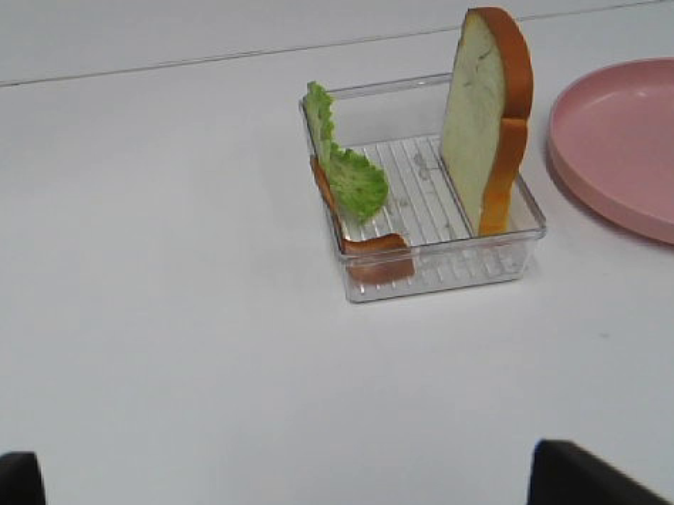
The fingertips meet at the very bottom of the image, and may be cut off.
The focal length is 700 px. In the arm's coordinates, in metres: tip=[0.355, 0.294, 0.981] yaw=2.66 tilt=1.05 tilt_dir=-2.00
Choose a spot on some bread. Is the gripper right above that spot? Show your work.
Bread: pixel (491, 91)
Going straight down, the gripper lands: below the image
Gap right in the image ≈ 0.124 m
Gap up in the image ≈ 0.338 m
Image right, in the arm's axes = (cos(yaw), sin(yaw)) = (cos(2.66), sin(2.66)) = (-0.886, 0.463)
Image up, in the arm's axes = (-sin(yaw), cos(yaw)) = (-0.463, -0.886)
Move = gap right × image right + gap up × image up = 0.124 × (-0.886, 0.463) + 0.338 × (-0.463, -0.886) = (-0.266, -0.242) m
Goal = tip + move = (0.355, 0.294) + (-0.266, -0.242) = (0.089, 0.052) m
Distance to move = √((-0.266)² + (-0.242)²) = 0.360 m
Lined up (within 0.02 m)? 0.360 ≥ 0.02, so no
